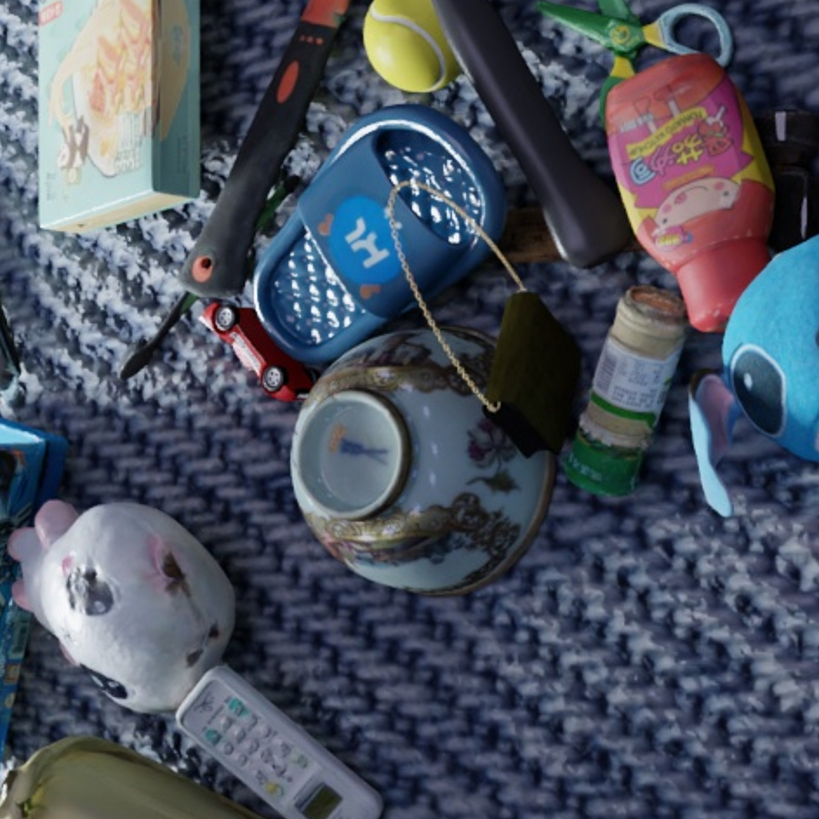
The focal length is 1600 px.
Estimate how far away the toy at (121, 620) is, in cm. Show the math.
Edges: (42, 506), (208, 672)
Physical span ≈ 14.9 cm
Span in pixels = √((208 − 42)² + (672 − 506)²) = 235 px
Depth = focal length × physical span / span in pixels = 1600 × 14.9 / 235 = 101.4 cm
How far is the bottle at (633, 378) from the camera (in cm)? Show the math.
Edges: (664, 290), (590, 492)
Physical span ≈ 11.3 cm
Span in pixels = √((664 − 590)² + (492 − 290)²) = 215 px
Depth = focal length × physical span / span in pixels = 1600 × 11.3 / 215 = 84.1 cm
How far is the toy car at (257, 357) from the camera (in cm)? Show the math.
Edges: (213, 300), (302, 398)
Physical span ≈ 8.2 cm
Span in pixels = √((302 − 213)² + (398 − 300)²) = 132 px
Depth = focal length × physical span / span in pixels = 1600 × 8.2 / 132 = 99.4 cm
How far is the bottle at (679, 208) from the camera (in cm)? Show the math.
Edges: (629, 76), (721, 331)
Physical span ≈ 13.5 cm
Span in pixels = √((721 − 629)² + (331 − 76)²) = 271 px
Depth = focal length × physical span / span in pixels = 1600 × 13.5 / 271 = 79.7 cm
